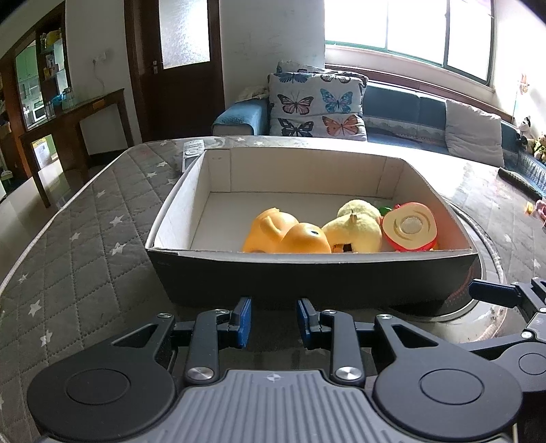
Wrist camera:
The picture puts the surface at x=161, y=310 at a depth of 21.1 centimetres.
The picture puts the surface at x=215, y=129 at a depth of 113.3 centimetres.
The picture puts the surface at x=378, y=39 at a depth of 179.6 centimetres.
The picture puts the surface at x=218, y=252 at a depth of 16.9 centimetres.
